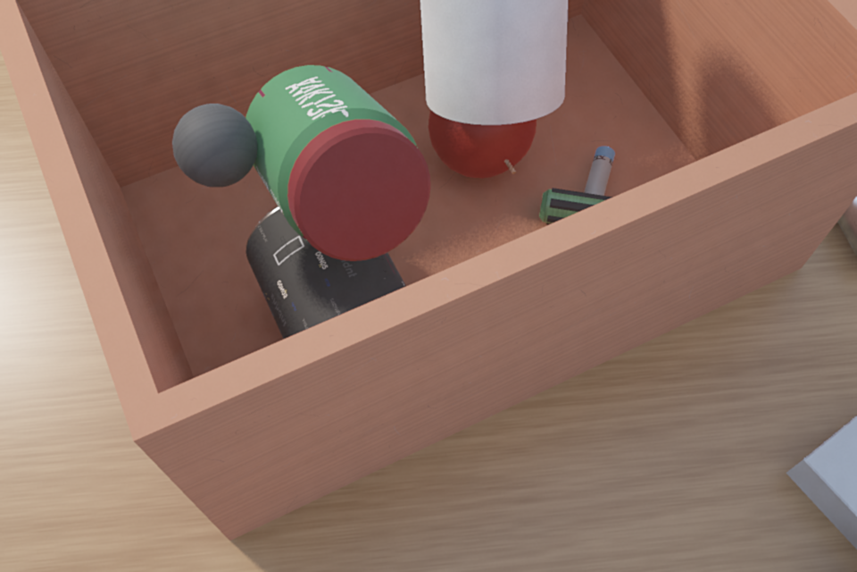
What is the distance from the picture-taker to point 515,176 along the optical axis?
1.872 feet

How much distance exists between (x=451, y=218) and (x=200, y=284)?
0.163m

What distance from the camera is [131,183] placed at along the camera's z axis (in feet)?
1.865

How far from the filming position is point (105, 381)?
19.90 inches

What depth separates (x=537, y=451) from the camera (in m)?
0.485

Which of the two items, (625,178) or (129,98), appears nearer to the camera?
(129,98)

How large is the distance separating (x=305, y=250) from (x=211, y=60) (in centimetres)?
14.3

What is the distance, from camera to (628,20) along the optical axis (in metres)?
0.584

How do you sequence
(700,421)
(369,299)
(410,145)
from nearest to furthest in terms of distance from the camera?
(410,145) → (369,299) → (700,421)

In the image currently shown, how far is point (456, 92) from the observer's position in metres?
0.460

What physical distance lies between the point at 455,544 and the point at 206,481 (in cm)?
15.0

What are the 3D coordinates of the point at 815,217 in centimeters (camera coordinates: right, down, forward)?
(21.0, -3.7, 46.8)

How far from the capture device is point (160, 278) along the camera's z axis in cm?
53.5

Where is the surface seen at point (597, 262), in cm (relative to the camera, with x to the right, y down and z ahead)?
(7.4, -1.0, 37.6)

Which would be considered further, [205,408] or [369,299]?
[369,299]

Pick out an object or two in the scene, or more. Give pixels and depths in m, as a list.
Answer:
- jar (337, 164): 0.374 m

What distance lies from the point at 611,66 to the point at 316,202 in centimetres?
32.1

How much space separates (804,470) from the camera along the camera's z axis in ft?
1.510
